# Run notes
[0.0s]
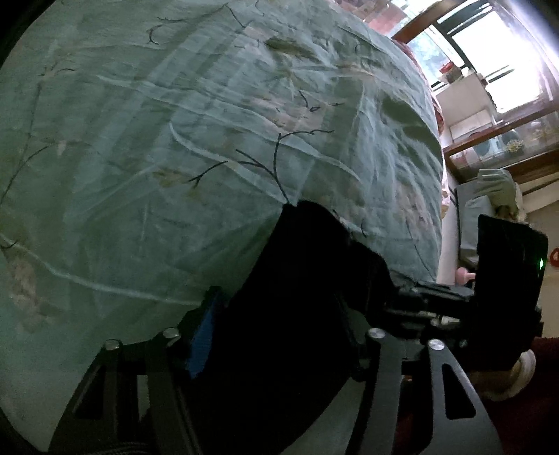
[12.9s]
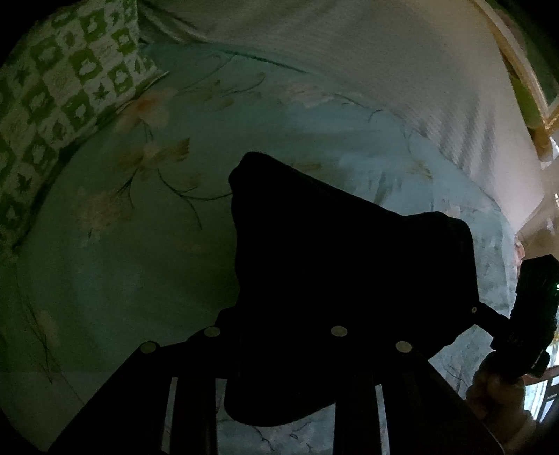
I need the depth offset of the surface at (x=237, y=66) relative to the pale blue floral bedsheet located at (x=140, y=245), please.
90 millimetres

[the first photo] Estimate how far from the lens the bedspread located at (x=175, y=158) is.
109 millimetres

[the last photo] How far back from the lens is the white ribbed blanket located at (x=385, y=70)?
252 millimetres

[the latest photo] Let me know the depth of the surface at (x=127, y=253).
163 millimetres

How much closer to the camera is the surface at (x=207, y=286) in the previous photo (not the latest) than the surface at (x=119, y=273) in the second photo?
46 millimetres

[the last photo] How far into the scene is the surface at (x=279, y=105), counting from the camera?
261 millimetres

